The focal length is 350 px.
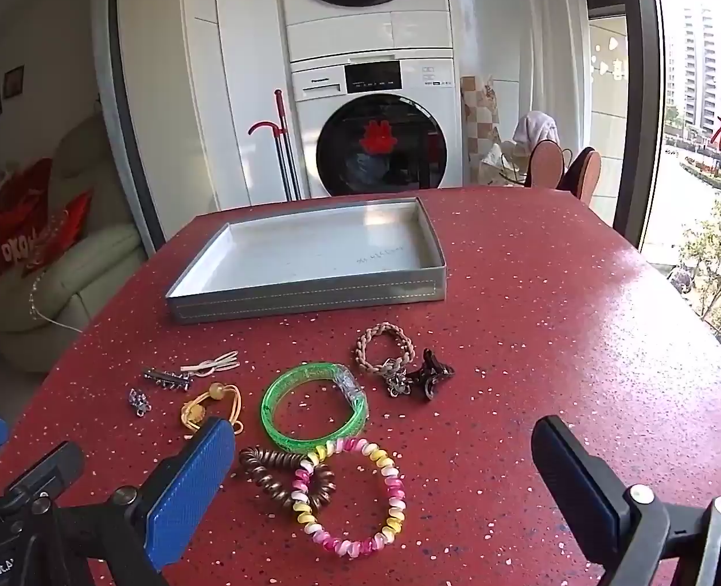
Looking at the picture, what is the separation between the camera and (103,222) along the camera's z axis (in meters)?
1.230

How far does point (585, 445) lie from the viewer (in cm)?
17.8

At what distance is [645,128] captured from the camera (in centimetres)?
68.5

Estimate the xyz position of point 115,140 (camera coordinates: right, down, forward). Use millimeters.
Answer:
(-880, -559, 952)

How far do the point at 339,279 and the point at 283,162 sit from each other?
0.929 metres

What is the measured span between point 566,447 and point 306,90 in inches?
53.05

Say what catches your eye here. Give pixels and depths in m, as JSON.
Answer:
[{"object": "red table", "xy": [564, 329], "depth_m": 0.273}, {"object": "grey tray", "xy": [306, 288], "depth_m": 0.325}]

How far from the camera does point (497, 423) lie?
0.683 ft

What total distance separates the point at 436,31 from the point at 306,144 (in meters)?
0.656

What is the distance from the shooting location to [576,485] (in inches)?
2.66

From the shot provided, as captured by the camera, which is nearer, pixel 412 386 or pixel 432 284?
pixel 412 386

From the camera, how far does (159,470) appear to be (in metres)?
0.073

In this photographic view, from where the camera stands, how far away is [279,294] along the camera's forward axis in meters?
0.328

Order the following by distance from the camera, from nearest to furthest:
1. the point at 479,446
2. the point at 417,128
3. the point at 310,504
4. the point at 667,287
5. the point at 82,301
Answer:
the point at 310,504
the point at 479,446
the point at 667,287
the point at 82,301
the point at 417,128

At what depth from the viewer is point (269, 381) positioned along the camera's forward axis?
0.269 meters

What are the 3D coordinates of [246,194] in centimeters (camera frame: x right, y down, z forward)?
(-48.0, -41.5, 139.1)

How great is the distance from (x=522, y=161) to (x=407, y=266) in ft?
2.816

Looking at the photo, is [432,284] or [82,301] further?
[82,301]
